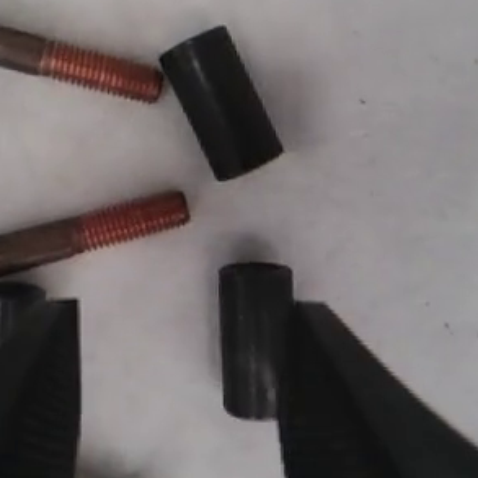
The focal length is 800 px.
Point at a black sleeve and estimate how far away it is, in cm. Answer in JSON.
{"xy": [253, 335], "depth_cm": 17.9}
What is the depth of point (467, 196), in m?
0.200
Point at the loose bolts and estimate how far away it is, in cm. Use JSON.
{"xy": [4, 51], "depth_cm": 18.2}
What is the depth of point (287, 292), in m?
0.182
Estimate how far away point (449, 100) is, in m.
0.200
